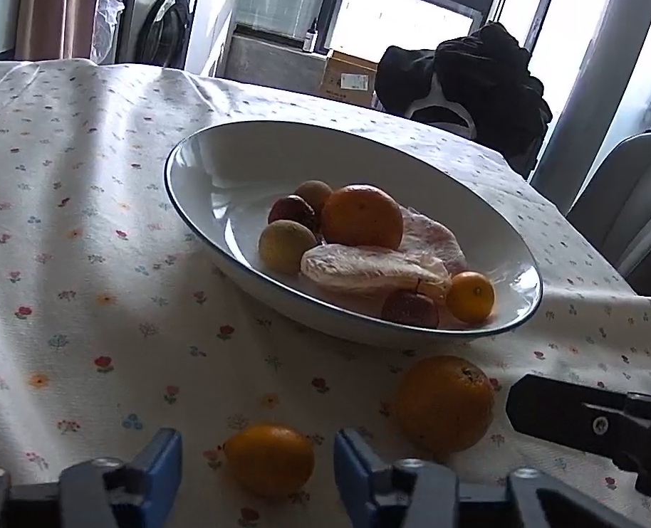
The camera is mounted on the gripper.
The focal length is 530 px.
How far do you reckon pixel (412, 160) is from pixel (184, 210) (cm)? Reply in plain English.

I'd say 18.7 cm.

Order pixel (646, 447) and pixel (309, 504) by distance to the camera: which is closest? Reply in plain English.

Pixel (646, 447) is closest.

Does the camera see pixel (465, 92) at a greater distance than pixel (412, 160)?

Yes.

